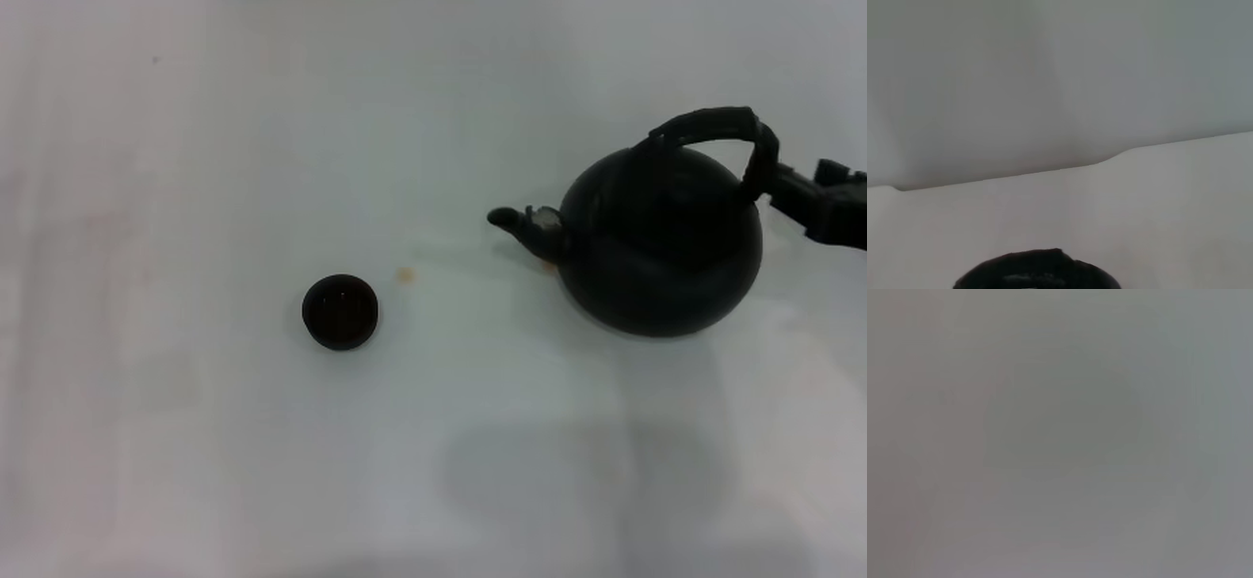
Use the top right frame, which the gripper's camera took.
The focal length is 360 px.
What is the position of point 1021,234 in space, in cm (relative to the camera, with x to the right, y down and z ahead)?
(-5.0, 10.6, 43.5)

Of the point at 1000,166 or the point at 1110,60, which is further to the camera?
the point at 1000,166

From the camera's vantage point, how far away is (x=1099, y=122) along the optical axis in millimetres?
495

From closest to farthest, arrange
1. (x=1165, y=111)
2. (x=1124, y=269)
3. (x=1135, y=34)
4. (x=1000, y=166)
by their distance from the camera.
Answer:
(x=1124, y=269) → (x=1135, y=34) → (x=1165, y=111) → (x=1000, y=166)

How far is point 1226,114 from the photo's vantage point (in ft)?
1.53

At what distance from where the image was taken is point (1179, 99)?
0.46m

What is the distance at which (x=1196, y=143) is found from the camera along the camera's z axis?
0.48 m

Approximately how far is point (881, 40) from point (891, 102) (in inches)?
3.70

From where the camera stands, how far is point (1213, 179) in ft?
1.39

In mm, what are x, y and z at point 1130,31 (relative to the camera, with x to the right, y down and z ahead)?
(74, -128, 411)

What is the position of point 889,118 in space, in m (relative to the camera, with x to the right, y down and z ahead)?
(-0.259, -0.040, 0.546)

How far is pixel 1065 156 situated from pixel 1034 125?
6.7 centimetres

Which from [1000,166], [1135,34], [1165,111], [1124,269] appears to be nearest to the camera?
[1124,269]

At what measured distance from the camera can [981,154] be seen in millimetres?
561

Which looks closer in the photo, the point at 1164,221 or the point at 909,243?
the point at 1164,221

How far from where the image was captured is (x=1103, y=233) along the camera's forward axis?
402mm

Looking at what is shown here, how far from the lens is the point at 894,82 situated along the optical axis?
19.88 inches

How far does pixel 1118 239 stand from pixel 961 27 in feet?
1.00

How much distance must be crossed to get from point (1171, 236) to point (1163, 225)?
17 millimetres

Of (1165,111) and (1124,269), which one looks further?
(1165,111)

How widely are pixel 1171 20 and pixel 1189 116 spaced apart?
133mm

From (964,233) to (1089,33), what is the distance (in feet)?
0.95

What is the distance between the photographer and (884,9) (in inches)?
17.45
